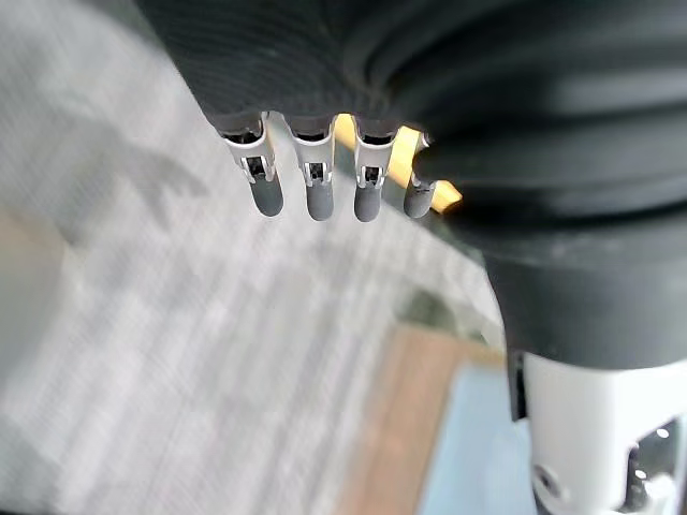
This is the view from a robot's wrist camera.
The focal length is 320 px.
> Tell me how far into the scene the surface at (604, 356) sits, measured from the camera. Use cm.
5.2 centimeters
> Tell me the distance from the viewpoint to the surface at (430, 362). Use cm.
71.7 centimeters
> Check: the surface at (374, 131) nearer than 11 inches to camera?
Yes
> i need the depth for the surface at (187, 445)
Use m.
0.507 meters
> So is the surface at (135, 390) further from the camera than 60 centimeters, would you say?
No
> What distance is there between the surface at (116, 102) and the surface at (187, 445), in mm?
513 millimeters
